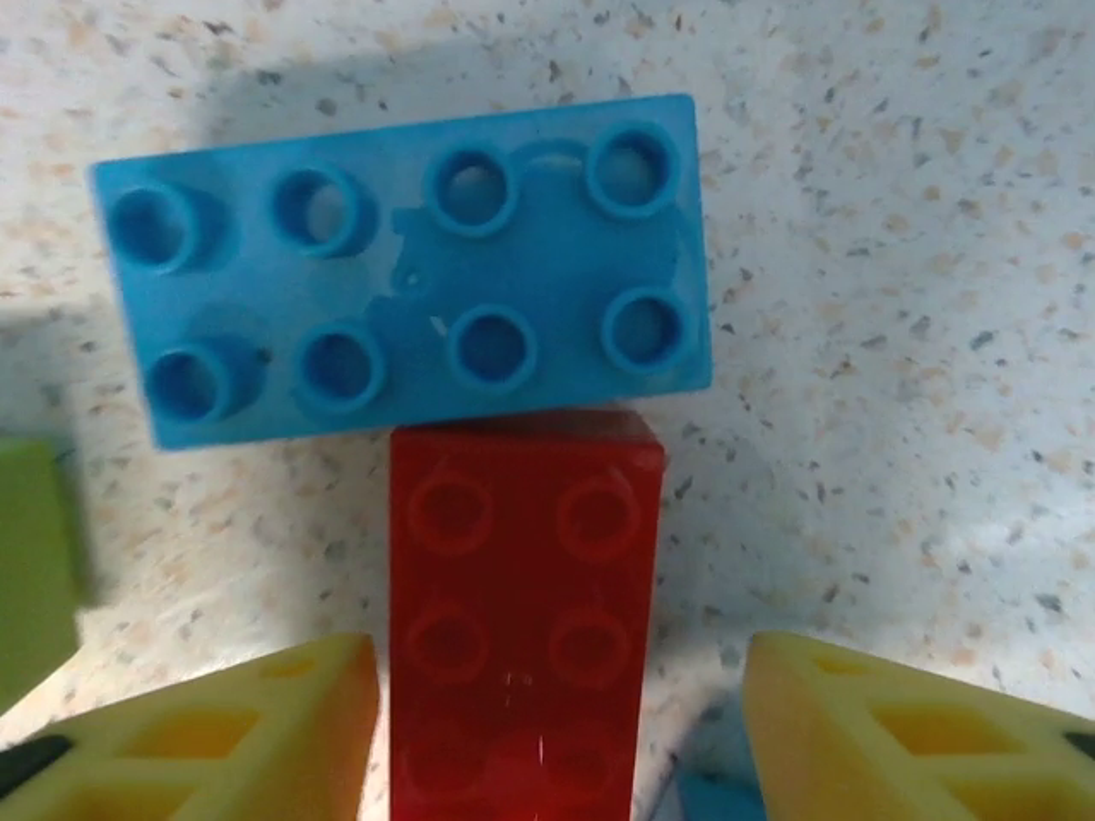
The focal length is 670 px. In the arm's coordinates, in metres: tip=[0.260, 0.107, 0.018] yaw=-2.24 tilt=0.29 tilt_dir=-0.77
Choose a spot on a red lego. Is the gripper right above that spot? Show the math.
Red lego: pixel (522, 599)
Going straight down, the gripper lands at: (559, 666)
Error right in the image: about -0.005 m
Error up in the image: about 0.015 m
Image right, in the arm's axes = (cos(yaw), sin(yaw)) = (cos(-2.24), sin(-2.24)) = (-0.620, -0.784)
Image up, in the arm's axes = (-sin(yaw), cos(yaw)) = (0.784, -0.620)
Move = error right * image right + error up * image up = -0.005 * (-0.620, -0.784) + 0.015 * (0.784, -0.620) = (0.015, -0.005) m
New position = tip + move = (0.260, 0.107) + (0.015, -0.005) = (0.275, 0.102) m
Distance to move = sqrt(0.015^2 + (-0.005)^2) = 0.016 m
Lined up (within 0.02 m)? 0.016 < 0.02, so yes
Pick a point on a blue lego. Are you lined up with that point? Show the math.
Blue lego: pixel (411, 265)
Going straight down, the gripper lands at: (559, 666)
Error right in the image: about -0.016 m
Error up in the image: about 0.054 m
Image right, in the arm's axes = (cos(yaw), sin(yaw)) = (cos(-2.24), sin(-2.24)) = (-0.620, -0.784)
Image up, in the arm's axes = (-sin(yaw), cos(yaw)) = (0.784, -0.620)
Move = error right * image right + error up * image up = -0.016 * (-0.620, -0.784) + 0.054 * (0.784, -0.620) = (0.052, -0.021) m
New position = tip + move = (0.260, 0.107) + (0.052, -0.021) = (0.312, 0.086) m
Distance to move = sqrt(0.052^2 + (-0.021)^2) = 0.056 m
Lined up (within 0.02 m)? 0.056 >= 0.02, so no
